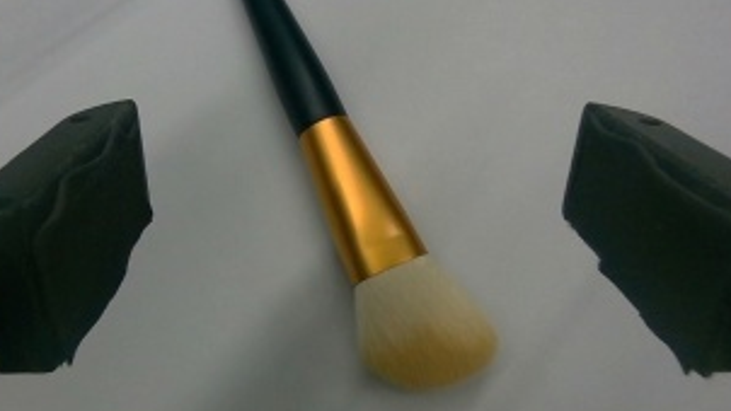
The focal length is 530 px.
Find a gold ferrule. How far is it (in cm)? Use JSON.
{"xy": [376, 240], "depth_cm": 14.7}
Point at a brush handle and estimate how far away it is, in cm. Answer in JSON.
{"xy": [306, 90], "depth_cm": 16.4}
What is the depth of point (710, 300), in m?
0.069
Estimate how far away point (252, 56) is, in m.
0.182
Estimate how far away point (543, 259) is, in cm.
15.9
